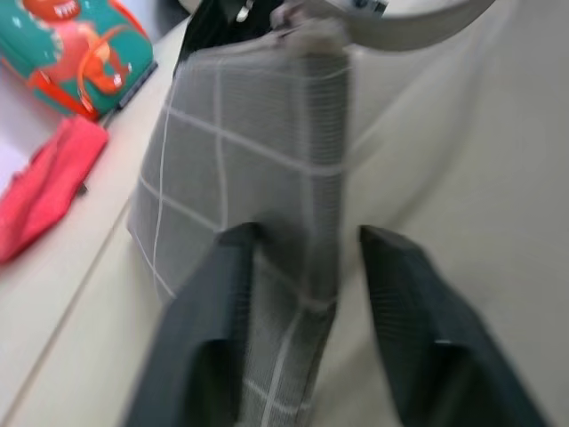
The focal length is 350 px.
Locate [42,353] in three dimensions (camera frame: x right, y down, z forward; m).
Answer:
(-0.168, 0.099, 0.241)

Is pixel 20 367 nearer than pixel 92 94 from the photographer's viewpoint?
Yes

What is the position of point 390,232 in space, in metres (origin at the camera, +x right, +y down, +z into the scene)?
(0.031, 0.005, 0.095)

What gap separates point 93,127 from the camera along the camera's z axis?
494 mm

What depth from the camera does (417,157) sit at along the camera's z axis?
15.0 centimetres

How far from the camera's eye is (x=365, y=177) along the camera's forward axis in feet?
0.526

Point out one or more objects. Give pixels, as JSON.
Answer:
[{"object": "fabric", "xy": [250, 178]}]

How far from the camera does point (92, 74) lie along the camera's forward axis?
60.6 centimetres

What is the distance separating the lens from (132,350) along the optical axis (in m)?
0.184

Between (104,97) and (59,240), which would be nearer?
(59,240)

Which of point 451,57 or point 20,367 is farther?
point 20,367

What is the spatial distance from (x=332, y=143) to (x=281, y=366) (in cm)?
6.9

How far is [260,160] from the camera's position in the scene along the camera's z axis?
0.341 ft

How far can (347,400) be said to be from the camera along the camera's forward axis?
104mm

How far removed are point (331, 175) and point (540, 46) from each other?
5.28 inches

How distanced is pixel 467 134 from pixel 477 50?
0.058 meters

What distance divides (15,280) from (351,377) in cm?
41.8

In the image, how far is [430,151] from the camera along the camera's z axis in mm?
148
